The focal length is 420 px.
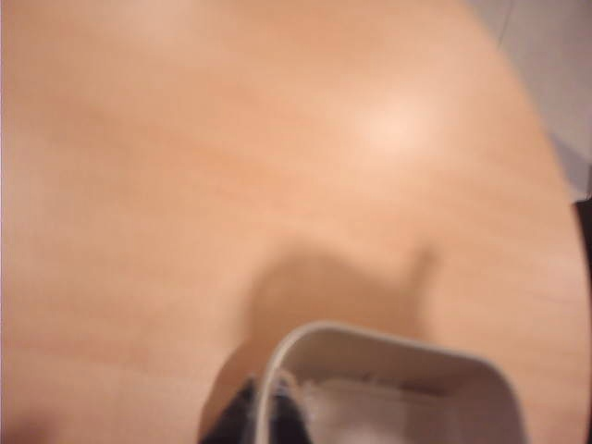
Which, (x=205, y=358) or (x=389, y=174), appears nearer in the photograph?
(x=205, y=358)

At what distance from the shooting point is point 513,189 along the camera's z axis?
449 mm

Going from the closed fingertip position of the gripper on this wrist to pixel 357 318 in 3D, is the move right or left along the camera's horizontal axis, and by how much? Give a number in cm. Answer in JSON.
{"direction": "right", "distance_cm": 5.1}

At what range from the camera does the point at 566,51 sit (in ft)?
7.280

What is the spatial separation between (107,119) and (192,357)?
7.39 inches

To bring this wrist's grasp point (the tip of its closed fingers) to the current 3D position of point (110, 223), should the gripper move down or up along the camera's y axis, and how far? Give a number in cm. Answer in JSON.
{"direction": "up", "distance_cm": 3.8}

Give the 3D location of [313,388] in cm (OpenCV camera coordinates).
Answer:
(0.6, 11.2, 28.6)

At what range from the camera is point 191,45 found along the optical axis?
37.1cm

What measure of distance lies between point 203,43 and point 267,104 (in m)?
0.079

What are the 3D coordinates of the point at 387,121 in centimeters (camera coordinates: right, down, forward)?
(8.3, -10.2, 42.1)

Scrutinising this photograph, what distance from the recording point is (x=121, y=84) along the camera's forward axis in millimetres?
334

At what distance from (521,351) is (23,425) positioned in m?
0.375

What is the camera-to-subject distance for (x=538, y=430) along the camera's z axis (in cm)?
34.6

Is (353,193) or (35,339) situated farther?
(353,193)

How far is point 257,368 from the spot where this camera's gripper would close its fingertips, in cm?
20.8

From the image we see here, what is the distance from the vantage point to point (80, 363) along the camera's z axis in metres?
0.257

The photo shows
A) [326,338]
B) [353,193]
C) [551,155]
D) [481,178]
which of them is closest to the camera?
[326,338]

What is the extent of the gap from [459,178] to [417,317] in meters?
0.159

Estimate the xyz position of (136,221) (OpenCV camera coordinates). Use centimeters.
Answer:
(-11.9, -0.1, 30.0)

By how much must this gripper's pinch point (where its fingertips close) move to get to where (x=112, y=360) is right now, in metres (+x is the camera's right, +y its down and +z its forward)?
(-0.110, 0.048, 0.169)

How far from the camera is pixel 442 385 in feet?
1.005

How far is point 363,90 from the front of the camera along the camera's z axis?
42.5 cm

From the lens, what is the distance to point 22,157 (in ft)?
0.946

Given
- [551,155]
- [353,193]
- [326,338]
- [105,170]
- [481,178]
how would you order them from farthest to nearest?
[551,155] > [481,178] > [353,193] > [105,170] > [326,338]

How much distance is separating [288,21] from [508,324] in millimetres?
357

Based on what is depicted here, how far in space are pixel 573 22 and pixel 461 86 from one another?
8.300 ft

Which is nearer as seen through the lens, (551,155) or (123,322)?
(123,322)
